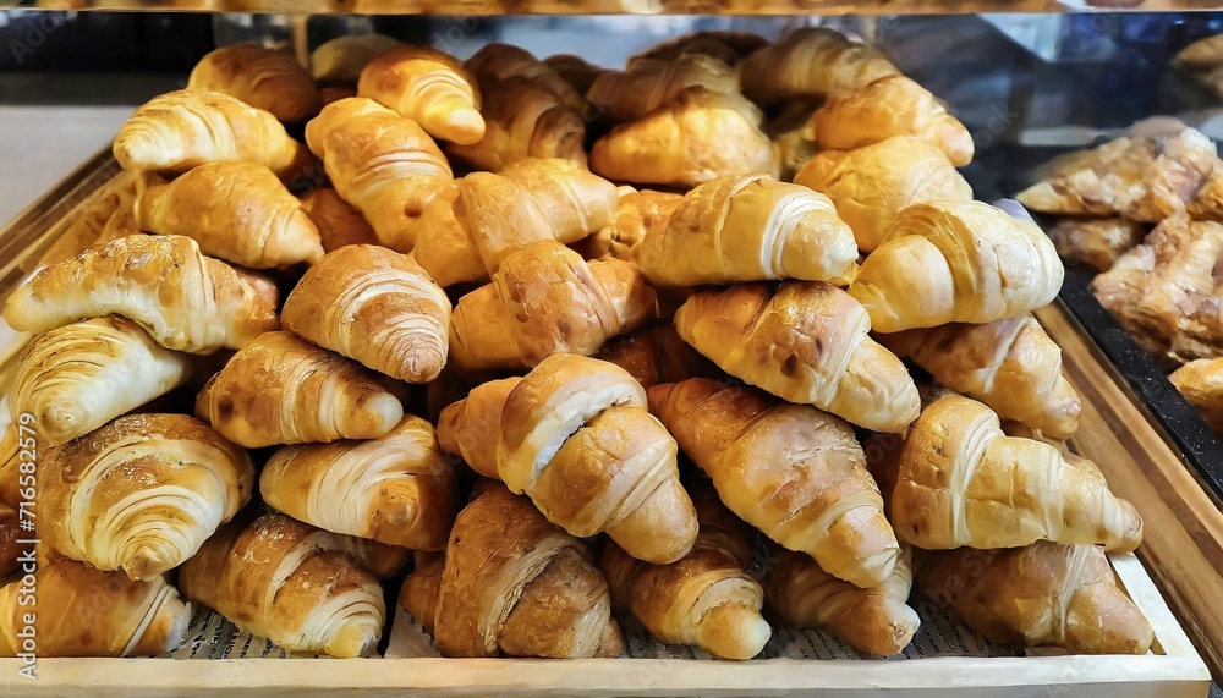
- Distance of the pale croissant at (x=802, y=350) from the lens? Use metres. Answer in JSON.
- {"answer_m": 0.577}
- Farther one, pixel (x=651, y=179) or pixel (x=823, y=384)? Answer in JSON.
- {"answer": "pixel (x=651, y=179)"}
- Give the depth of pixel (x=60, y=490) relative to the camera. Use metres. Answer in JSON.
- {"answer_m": 0.597}
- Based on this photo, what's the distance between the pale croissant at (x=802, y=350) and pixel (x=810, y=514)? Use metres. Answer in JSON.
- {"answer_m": 0.083}
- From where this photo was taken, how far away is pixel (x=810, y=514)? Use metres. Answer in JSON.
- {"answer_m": 0.576}
